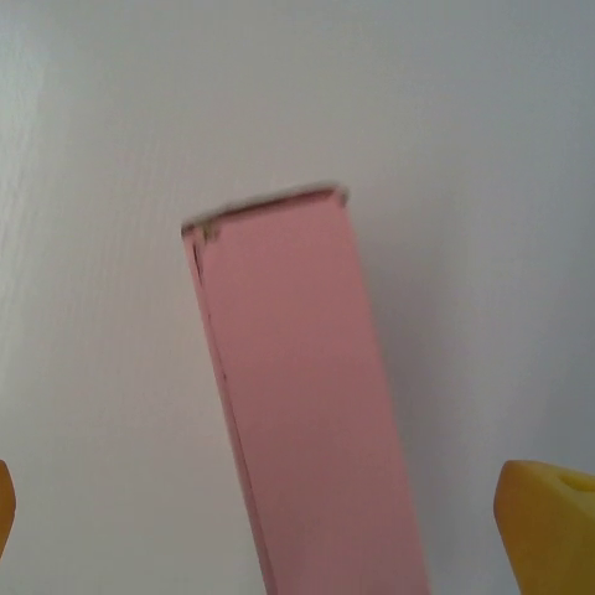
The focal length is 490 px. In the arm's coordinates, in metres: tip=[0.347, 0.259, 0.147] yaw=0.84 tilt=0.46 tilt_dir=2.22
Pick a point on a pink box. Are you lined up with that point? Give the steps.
Pink box: pixel (303, 397)
Where the gripper would land: (250, 445)
Gap right in the picture ≈ 0.013 m
Gap up in the picture ≈ 0.011 m
Picture right, in the arm's axes = (cos(yaw), sin(yaw)) = (cos(0.84), sin(0.84)) = (0.667, 0.745)
Picture up, in the arm's axes = (-sin(yaw), cos(yaw)) = (-0.745, 0.667)
Move = gap right · picture right + gap up · picture up = 0.013 · (0.667, 0.745) + 0.011 · (-0.745, 0.667) = (0.000, 0.017) m
Goal = tip + move = (0.347, 0.259) + (0.000, 0.017) = (0.347, 0.276) m
Length of the move = √(0.000² + 0.017²) = 0.017 m
Lined up (within 0.02 m)? 0.017 < 0.02, so yes
